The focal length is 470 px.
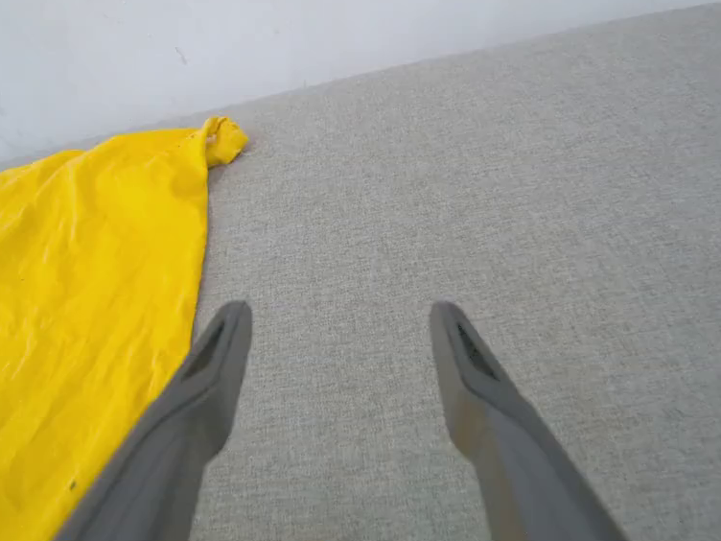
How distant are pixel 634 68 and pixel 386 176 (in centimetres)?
19.5

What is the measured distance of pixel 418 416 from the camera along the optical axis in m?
0.19

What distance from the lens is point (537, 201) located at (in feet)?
0.83

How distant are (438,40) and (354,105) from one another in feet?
0.72

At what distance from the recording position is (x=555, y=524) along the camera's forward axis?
0.194ft

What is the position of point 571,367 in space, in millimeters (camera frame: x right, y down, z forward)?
(84, 39, 192)

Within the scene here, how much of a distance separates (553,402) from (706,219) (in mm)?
125

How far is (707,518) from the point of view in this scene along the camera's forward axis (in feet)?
0.51

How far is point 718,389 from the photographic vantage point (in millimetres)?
177

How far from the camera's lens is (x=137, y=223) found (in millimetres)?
280

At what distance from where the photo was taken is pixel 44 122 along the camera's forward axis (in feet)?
1.76

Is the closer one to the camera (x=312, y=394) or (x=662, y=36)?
(x=312, y=394)

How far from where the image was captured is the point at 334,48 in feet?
1.66

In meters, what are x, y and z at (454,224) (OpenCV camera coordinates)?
(0.050, -0.024, 0.251)

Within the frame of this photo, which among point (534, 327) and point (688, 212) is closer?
point (534, 327)

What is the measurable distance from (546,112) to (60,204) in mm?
320

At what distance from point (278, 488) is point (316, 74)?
0.46 m

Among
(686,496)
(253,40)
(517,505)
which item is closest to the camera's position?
(517,505)

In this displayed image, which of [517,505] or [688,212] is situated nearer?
[517,505]

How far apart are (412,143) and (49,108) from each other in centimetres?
46.3

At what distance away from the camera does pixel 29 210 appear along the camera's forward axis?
11.73 inches

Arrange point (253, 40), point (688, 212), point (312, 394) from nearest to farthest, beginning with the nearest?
point (312, 394) → point (688, 212) → point (253, 40)

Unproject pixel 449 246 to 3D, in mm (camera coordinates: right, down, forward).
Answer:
(45, -12, 241)
